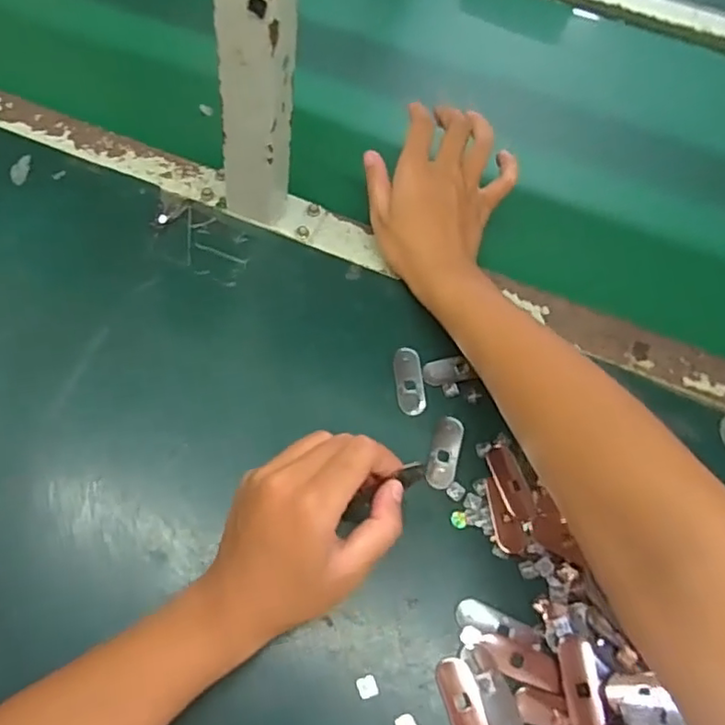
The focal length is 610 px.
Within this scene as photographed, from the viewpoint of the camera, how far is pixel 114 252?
45.1 cm

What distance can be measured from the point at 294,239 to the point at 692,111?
523 millimetres

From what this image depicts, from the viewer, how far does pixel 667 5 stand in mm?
690

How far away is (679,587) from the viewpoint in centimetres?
26.6

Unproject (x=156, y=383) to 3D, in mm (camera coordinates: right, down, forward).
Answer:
(-143, 14, 412)

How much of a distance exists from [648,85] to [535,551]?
578 millimetres

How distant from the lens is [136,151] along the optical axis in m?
0.502

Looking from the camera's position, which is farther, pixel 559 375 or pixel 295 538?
pixel 559 375

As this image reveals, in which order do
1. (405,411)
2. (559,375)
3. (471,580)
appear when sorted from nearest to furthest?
(559,375)
(471,580)
(405,411)

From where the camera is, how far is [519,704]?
36.4cm

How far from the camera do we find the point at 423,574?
0.383 meters

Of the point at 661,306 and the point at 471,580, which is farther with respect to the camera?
the point at 661,306

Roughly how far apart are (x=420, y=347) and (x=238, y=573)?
211mm

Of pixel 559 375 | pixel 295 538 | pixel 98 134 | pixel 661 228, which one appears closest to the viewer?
pixel 295 538

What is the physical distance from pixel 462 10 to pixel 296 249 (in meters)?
0.402

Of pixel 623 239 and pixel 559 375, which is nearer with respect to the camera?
pixel 559 375

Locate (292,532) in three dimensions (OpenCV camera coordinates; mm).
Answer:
(-36, 83, 300)

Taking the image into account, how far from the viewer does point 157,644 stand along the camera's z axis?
308 millimetres

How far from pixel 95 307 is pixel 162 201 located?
0.351ft

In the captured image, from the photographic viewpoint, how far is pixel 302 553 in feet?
0.994

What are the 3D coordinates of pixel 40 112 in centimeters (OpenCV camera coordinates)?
(-28.0, -21.8, 50.5)

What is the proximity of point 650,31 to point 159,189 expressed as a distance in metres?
0.564

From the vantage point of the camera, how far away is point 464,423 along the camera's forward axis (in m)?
0.430
